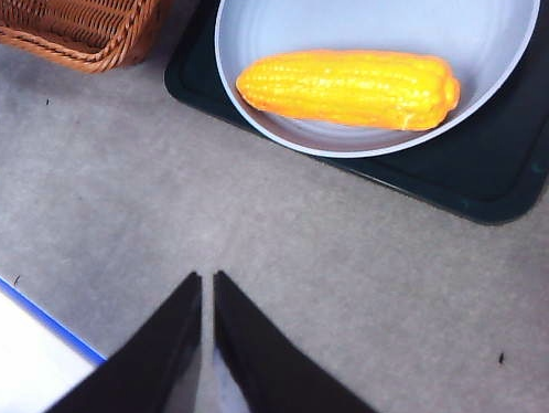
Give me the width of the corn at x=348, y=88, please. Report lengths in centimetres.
About 4.6 cm.
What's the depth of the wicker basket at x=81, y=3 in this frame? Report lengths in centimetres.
About 45.0 cm.
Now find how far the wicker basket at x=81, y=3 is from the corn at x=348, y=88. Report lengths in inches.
About 10.8 in.
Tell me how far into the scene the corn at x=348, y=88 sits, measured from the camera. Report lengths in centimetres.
About 28.9 cm.
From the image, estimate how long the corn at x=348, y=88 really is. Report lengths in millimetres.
About 134 mm.
